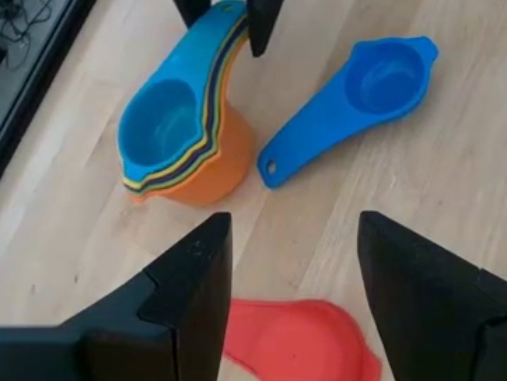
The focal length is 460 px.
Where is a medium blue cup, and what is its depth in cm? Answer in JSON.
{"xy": [376, 90], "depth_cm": 28.7}
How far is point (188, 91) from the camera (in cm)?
29.1
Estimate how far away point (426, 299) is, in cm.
7.3
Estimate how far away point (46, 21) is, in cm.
223.2
